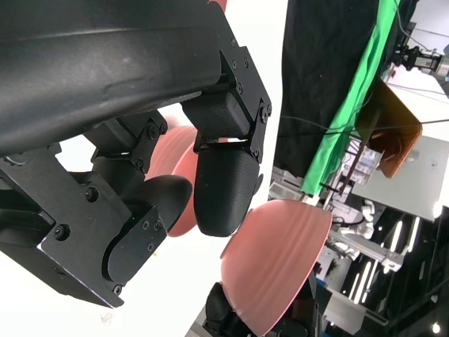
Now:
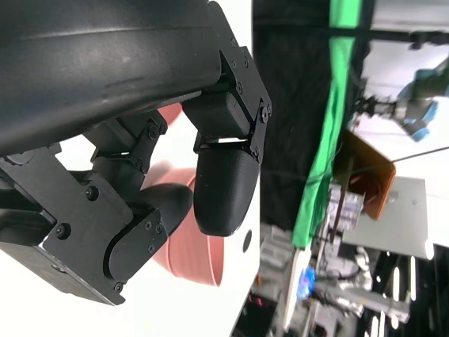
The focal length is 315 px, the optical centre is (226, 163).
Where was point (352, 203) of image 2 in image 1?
[369, 159]
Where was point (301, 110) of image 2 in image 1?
[334, 56]
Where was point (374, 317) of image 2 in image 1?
[369, 262]
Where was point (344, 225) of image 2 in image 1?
[357, 179]
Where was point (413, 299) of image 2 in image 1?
[410, 251]
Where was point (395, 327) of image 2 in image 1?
[386, 273]
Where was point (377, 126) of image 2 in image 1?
[413, 81]
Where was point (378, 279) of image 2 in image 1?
[380, 228]
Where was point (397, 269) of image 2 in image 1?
[400, 223]
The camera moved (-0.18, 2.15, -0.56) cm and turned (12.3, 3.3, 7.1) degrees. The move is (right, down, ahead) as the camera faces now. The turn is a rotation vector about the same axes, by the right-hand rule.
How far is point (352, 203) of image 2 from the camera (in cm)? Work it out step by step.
In image 1: (369, 159)
Lens distortion: small
Without the rotation = (369, 159) rotated by (-12.3, -3.3, -7.1) degrees = (352, 210)
Disparity in y = 210 − 203 = 7 px, too small to triangulate
Estimated depth ≈ 107.7 cm
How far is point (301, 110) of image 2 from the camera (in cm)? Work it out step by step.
In image 1: (334, 56)
Lens distortion: small
Without the rotation = (334, 56) rotated by (-12.3, -3.3, -7.1) degrees = (300, 118)
Disparity in y = 118 − 110 = 8 px, too small to triangulate
Estimated depth ≈ 89.9 cm
